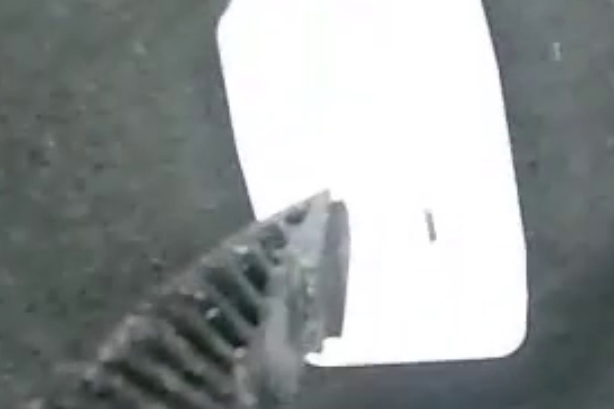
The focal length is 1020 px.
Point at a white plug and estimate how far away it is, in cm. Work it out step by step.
Pixel: (356, 50)
Edges: (240, 159), (504, 115)
Size in the image = √((504 - 240)² + (159 - 115)²) = 268 px
Actual size ≈ 3.5 cm
Distance = focal length × actual size / size in the image = 1020 × 3.5 / 268 = 13.3 cm
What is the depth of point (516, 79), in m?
0.130
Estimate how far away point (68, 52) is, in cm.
12.4
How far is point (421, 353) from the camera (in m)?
0.147
